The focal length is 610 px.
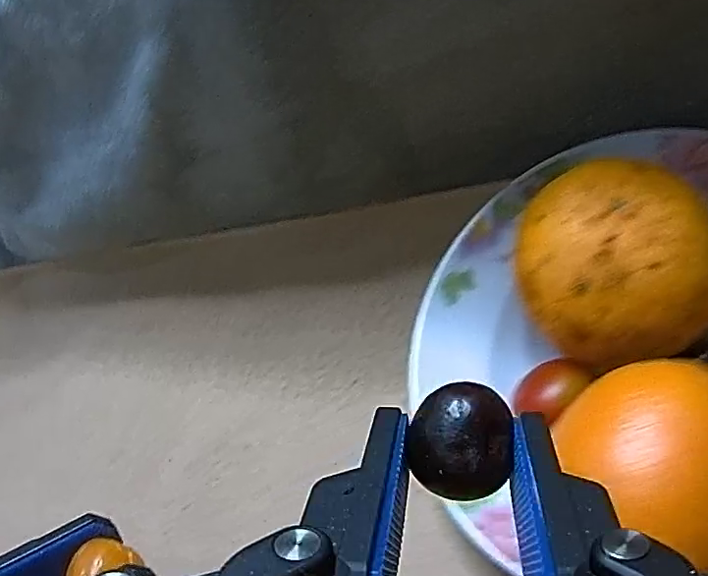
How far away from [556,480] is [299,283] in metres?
0.212

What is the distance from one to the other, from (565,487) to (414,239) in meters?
0.191

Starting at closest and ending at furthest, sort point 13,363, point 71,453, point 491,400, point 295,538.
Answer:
point 295,538, point 491,400, point 71,453, point 13,363

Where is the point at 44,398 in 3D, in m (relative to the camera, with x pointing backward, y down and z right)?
(-0.346, 0.069, -0.199)

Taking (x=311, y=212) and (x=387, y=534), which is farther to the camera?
(x=311, y=212)

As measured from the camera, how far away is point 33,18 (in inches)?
8.34

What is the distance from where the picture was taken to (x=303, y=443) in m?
0.254

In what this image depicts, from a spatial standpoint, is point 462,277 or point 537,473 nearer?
point 537,473

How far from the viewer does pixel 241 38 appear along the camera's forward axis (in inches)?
7.63

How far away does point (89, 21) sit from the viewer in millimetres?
205

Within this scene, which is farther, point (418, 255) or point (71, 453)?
point (71, 453)

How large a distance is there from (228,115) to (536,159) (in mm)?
126

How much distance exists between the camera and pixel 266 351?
0.284 meters

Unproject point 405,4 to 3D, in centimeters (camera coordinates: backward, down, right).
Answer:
(-17.9, -9.1, 1.4)

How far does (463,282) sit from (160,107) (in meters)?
0.138

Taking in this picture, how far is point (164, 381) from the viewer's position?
30.6cm

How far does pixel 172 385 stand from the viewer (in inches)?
11.88

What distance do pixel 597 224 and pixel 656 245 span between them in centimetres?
1.9

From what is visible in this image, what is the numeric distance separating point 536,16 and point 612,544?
0.536 feet

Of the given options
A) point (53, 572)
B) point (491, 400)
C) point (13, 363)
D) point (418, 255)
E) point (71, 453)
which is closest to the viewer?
point (491, 400)

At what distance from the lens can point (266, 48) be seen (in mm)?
196

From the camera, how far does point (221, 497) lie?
0.260 m

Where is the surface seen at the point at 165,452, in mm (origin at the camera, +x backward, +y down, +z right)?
(-285, 81, -96)
